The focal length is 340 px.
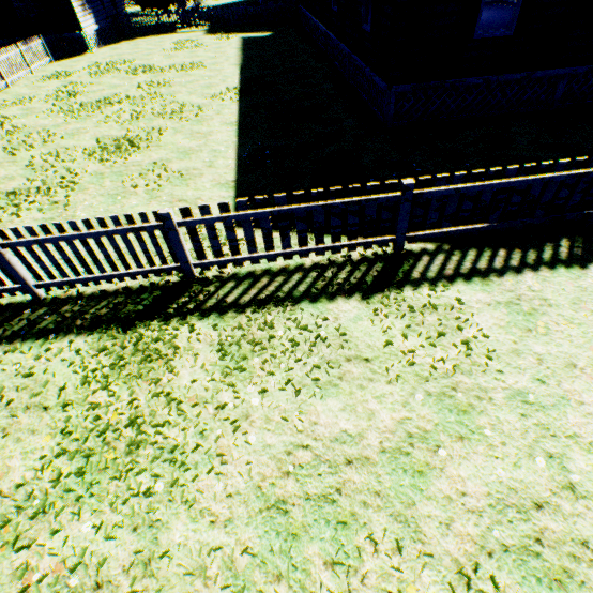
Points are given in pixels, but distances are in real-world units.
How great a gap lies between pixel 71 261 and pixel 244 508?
4.40 meters

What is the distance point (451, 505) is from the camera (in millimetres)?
3263

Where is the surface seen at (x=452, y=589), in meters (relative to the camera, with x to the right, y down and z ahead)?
(1.28, 2.39, 2.85)

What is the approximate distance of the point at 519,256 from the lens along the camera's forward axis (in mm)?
5511

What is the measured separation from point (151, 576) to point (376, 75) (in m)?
11.6

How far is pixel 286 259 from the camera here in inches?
228

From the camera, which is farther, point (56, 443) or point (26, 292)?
point (26, 292)

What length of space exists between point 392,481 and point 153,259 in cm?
453

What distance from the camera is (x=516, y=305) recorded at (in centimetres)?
482

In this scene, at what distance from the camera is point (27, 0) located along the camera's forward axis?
26091mm

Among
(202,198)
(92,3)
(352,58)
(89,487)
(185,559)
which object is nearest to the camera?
(185,559)

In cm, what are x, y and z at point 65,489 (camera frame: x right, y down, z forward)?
(-233, 195, 365)

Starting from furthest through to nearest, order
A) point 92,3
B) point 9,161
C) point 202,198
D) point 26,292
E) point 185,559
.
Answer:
point 92,3, point 9,161, point 202,198, point 26,292, point 185,559

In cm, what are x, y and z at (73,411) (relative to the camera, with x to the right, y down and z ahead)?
(-269, 138, 431)

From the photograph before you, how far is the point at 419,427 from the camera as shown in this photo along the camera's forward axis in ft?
12.4

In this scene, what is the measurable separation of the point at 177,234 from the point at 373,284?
3.07 metres

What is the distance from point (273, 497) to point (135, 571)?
1307mm

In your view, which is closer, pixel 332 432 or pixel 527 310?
pixel 332 432

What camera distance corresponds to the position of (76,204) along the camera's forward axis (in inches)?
309

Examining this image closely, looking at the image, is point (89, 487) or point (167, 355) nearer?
point (89, 487)

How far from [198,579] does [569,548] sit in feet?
10.6

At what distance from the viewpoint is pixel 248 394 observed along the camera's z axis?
13.9ft

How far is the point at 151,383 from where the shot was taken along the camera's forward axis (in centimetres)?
445
